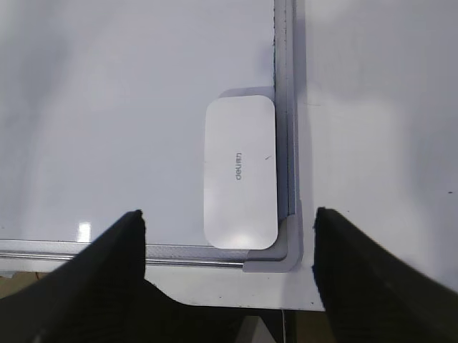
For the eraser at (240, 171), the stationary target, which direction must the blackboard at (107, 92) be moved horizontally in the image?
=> right
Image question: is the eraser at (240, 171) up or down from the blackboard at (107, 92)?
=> down
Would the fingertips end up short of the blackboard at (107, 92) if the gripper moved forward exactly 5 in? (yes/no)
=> yes
